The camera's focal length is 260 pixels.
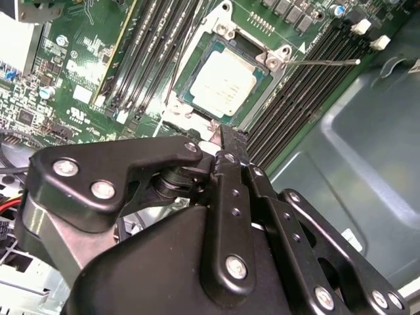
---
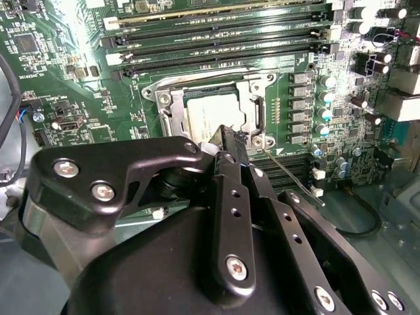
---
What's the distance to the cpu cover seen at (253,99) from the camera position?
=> 20.4 cm
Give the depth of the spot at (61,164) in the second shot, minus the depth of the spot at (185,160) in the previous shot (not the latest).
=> -3.1 cm
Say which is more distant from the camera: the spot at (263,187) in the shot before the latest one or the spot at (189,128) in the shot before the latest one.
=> the spot at (189,128) in the shot before the latest one
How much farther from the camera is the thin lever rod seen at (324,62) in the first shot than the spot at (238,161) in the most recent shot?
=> 6.8 cm
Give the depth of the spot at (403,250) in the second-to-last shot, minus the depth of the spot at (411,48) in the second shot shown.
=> -5.8 cm
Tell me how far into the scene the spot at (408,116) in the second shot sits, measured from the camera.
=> 19.2 cm
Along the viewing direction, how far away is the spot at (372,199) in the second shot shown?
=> 24.3 cm
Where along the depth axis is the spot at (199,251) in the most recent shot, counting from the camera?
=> 7.5 cm
